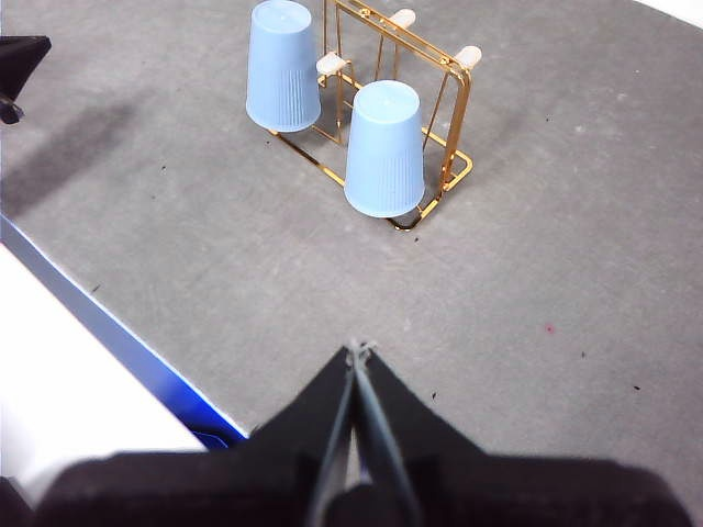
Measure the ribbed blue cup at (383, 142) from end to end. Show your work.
Physical size ≈ 12.3 cm
Edge pixels: (383, 80), (383, 216)
Apparent size = 216 − 80 = 136 px
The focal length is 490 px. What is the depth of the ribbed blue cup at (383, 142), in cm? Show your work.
Depth = focal length × physical size ÷ apparent size = 490 × 12.3 ÷ 136 = 44.3 cm
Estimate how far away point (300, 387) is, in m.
0.449
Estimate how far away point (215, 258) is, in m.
0.507
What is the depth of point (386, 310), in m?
0.485
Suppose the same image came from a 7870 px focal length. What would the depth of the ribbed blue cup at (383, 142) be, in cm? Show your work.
Depth = focal length × physical size ÷ apparent size = 7870 × 12.3 ÷ 136 = 711.8 cm
